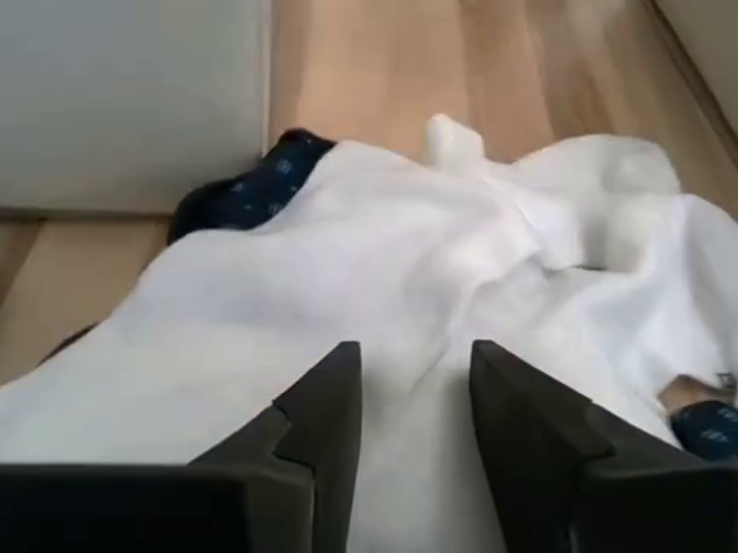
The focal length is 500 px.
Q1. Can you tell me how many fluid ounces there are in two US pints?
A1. Two US pints make 32 US fluid ounces.

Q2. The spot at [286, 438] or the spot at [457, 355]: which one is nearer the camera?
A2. the spot at [286, 438]

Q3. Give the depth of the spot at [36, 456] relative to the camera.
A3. 4.2 in

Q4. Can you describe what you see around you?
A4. A rumpled white cloth lies over a wood-grain surface, with bits of dark blue patterned fabric showing from beneath it. Pale, flat-sided objects stand at the upper left and upper right. Two dark gripper fingers reach in from the bottom.

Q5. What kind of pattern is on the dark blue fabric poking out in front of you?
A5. It has small, light-coloured motifs scattered over the dark blue.

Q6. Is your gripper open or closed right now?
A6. It's open.

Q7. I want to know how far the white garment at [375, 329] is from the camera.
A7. 4.8 in

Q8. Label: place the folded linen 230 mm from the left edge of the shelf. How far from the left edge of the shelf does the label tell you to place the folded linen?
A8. 230 mm

